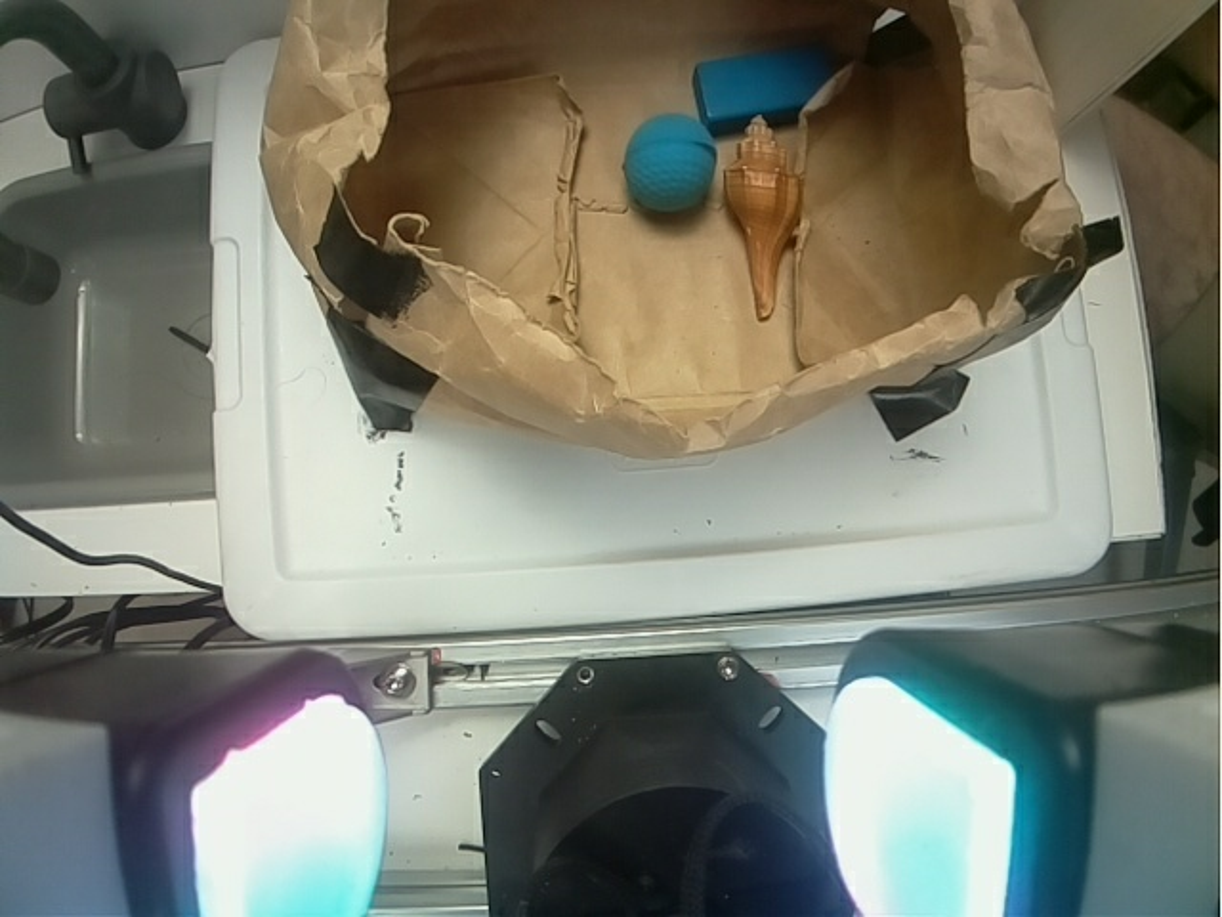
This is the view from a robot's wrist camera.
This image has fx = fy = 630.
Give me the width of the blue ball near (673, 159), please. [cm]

about 3.9 centimetres

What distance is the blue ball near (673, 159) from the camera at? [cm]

about 25.8 centimetres

